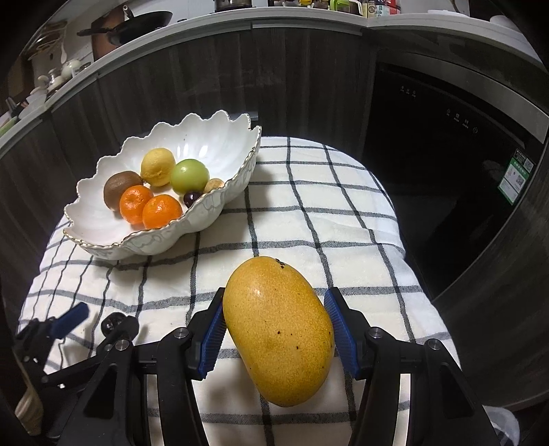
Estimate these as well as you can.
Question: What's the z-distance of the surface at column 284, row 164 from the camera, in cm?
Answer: ~30.2 cm.

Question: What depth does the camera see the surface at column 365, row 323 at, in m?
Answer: ~0.082 m.

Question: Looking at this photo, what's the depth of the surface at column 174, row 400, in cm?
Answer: ~4.3 cm.

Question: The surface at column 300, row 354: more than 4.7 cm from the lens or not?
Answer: Yes.

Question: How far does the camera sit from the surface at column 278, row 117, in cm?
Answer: ~66.6 cm.

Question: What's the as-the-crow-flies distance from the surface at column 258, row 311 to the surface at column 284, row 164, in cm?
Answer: ~25.6 cm.

